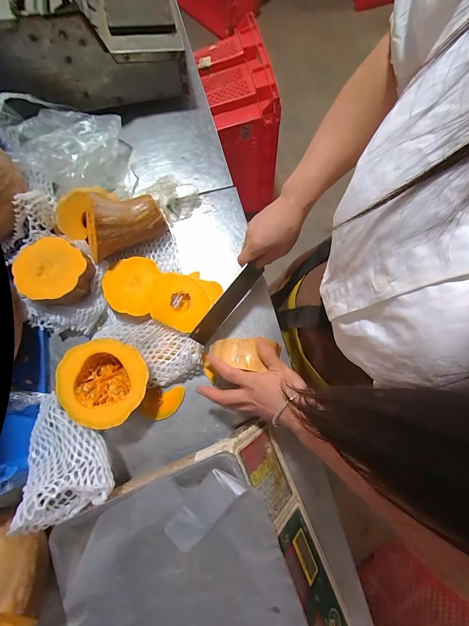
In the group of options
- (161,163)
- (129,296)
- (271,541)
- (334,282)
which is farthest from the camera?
(161,163)

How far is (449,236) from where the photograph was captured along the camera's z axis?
151 millimetres

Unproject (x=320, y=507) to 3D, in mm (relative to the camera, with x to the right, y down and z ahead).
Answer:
(142, 324, 428)

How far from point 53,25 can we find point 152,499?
784 millimetres

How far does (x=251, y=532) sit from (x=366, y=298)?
1.022 ft

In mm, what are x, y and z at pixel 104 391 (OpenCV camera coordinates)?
(-213, 127, 404)

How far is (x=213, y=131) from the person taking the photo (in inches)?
23.77

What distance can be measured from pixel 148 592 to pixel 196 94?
927 mm

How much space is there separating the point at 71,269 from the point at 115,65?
44.6cm

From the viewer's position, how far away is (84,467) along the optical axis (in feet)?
1.08

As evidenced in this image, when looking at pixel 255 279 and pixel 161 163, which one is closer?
pixel 255 279

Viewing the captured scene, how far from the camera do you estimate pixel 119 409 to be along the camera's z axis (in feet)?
1.26

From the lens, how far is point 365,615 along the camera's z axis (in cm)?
39.1

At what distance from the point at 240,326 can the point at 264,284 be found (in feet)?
0.32

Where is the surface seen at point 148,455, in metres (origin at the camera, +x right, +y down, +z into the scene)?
(-0.150, 0.248, 0.434)

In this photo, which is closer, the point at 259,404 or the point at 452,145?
the point at 452,145

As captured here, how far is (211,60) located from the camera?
1032 mm

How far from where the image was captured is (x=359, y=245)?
205 mm

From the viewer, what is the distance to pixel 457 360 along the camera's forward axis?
0.15 m

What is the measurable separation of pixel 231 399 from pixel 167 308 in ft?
0.65

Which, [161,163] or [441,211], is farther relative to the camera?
[161,163]

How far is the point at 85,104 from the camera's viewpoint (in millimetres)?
576

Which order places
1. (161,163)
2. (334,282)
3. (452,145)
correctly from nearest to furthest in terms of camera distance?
(452,145)
(334,282)
(161,163)
